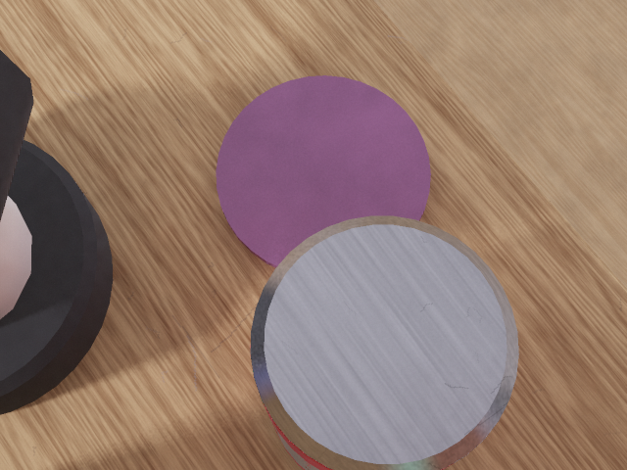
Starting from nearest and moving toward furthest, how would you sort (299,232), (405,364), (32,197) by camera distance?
1. (405,364)
2. (32,197)
3. (299,232)

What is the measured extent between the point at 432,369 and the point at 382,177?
143mm

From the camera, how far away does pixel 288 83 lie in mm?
397

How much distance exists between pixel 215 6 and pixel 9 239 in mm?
151

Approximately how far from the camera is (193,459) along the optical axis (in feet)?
1.164

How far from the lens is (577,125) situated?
1346 millimetres

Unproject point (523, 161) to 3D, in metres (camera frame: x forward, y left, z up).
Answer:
(1.330, -0.296, 0.104)

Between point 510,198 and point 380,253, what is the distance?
0.451 feet

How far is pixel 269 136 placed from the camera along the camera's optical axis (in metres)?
0.389

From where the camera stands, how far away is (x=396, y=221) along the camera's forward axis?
0.268 meters

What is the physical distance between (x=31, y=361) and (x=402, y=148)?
0.167m

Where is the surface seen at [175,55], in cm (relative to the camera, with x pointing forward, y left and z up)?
(40.6, 5.9, 7.7)

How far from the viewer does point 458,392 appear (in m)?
0.252

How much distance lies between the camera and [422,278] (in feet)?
0.858

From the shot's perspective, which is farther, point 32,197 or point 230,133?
point 230,133

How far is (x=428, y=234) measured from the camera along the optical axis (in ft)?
0.870

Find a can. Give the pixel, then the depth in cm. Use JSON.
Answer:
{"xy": [383, 348], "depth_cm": 25.6}

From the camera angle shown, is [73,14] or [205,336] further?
[73,14]
